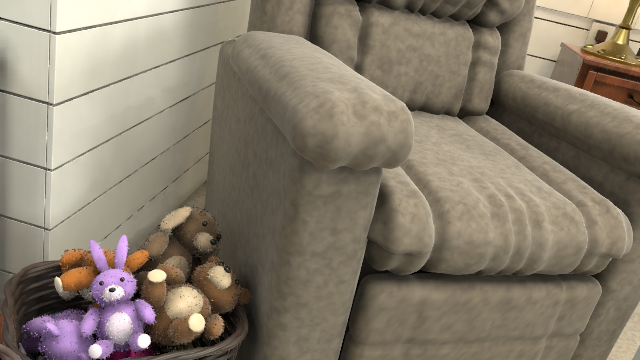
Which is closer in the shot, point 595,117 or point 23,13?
point 23,13

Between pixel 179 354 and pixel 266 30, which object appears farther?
pixel 266 30

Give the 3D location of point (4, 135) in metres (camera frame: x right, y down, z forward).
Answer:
(-0.629, -0.089, 1.156)

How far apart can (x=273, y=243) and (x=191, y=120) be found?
0.964 meters

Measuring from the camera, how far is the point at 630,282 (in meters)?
1.281

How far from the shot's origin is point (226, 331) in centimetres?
116.2

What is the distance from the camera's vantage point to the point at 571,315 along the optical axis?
123.1 cm

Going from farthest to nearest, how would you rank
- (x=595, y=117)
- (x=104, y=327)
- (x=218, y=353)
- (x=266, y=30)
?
(x=266, y=30)
(x=595, y=117)
(x=218, y=353)
(x=104, y=327)

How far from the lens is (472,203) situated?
3.531 feet

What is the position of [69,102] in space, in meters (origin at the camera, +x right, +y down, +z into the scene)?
(-0.500, -0.155, 1.157)

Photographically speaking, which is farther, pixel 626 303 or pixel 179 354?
pixel 626 303

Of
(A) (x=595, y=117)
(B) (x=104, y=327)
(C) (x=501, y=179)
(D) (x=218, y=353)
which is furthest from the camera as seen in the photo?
(A) (x=595, y=117)

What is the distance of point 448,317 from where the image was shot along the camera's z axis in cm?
111.6

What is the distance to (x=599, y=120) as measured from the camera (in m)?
1.287

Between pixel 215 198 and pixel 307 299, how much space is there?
606 mm

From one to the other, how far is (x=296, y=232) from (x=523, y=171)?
594mm

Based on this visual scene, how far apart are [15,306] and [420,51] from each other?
1.062 m

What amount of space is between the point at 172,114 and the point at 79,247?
0.505m

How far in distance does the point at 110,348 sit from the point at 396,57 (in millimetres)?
932

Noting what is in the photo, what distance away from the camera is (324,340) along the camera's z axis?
1073 millimetres

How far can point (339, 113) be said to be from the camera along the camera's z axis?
0.857 meters

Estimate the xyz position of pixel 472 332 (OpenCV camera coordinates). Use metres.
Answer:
(0.303, 0.303, 1.151)

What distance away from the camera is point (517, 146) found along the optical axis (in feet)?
4.672
